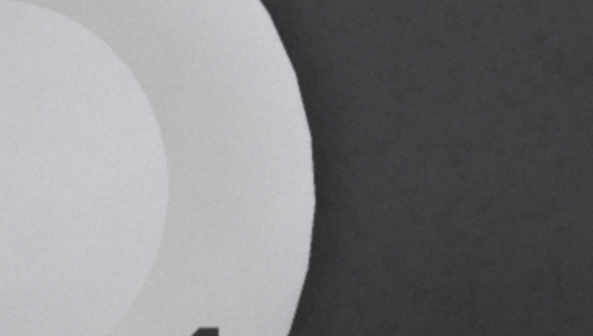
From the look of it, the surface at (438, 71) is 25.2 centimeters from the camera.
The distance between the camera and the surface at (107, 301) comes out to 25.6 centimeters.
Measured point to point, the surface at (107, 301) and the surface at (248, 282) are 4.4 centimeters apart.
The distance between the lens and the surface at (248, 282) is 24.2 centimeters.
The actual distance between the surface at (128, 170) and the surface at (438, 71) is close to 9.1 centimeters.
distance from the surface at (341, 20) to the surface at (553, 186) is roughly 7.3 centimeters
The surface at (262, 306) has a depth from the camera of 24.0 centimeters.
